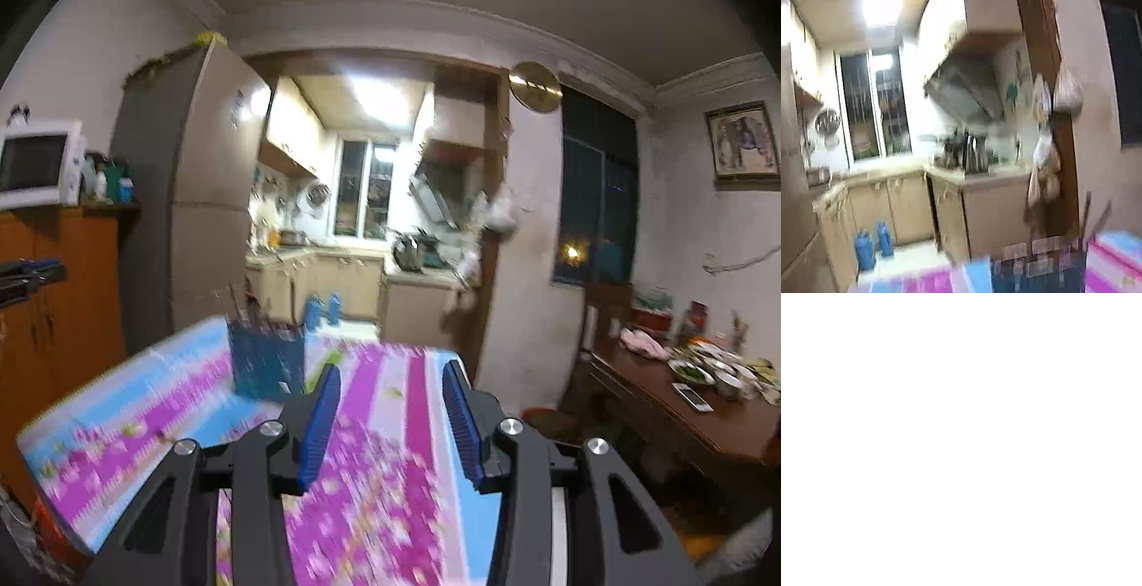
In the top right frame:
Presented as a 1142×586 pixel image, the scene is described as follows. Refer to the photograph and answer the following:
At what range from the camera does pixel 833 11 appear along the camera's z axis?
257.5 cm

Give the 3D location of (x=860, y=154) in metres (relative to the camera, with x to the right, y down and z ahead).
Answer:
(-1.184, 0.060, 3.662)

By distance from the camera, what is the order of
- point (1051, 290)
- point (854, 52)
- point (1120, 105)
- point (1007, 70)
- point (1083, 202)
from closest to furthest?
point (1051, 290)
point (1083, 202)
point (1120, 105)
point (1007, 70)
point (854, 52)

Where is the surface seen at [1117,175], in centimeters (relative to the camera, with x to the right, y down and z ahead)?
(93.1, 14.1, 177.2)

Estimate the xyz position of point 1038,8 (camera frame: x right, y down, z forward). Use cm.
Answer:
(42.6, -81.8, 171.9)

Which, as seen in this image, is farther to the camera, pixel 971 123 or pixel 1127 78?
pixel 971 123

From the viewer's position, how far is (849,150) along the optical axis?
356.6 centimetres

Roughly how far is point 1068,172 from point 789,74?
1475 millimetres

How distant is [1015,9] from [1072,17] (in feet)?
1.269

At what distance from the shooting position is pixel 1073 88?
5.342 ft

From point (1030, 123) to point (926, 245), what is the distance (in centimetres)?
179.2

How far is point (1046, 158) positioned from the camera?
1737mm

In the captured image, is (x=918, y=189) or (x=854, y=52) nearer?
(x=918, y=189)

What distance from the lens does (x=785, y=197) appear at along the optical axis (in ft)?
3.190

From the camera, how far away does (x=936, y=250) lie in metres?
3.012

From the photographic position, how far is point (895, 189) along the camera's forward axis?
10.460 ft

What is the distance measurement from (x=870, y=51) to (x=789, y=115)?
108.46 inches

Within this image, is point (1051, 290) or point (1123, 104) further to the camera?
point (1123, 104)

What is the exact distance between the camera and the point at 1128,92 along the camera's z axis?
1878mm

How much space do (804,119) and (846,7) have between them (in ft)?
4.587

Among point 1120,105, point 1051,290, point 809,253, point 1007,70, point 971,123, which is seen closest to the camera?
point 1051,290

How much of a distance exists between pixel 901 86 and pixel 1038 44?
7.581 feet

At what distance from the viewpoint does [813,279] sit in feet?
3.355
